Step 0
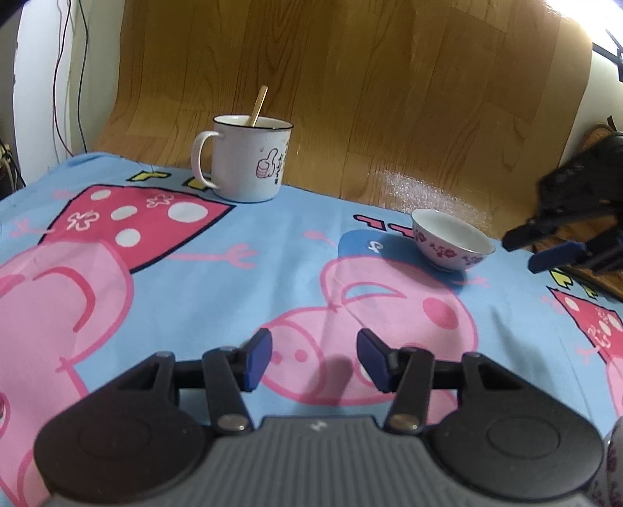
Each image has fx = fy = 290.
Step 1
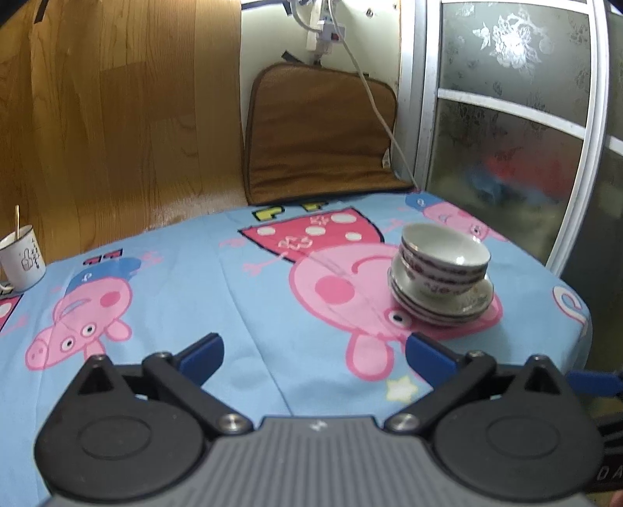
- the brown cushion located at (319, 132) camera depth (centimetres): 57.6
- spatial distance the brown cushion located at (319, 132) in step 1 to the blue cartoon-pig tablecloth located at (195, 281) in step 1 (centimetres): 42.2
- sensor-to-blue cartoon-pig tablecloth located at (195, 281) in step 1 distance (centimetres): 32.6
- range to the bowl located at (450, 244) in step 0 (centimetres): 22.9
